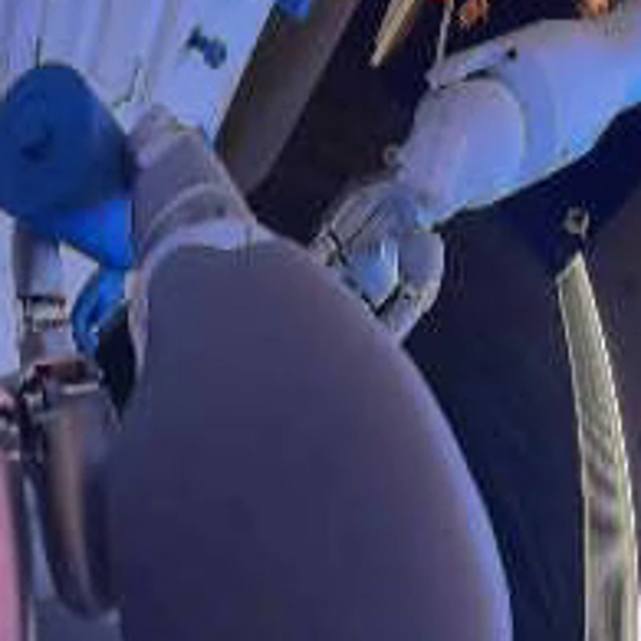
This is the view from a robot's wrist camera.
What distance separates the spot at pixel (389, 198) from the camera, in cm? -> 42 cm
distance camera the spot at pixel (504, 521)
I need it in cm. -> 148 cm
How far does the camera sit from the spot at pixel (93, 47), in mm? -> 137 mm
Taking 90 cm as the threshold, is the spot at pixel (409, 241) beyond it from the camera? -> no
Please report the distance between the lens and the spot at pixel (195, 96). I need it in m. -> 0.28 m
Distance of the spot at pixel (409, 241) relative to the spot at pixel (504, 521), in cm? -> 136 cm
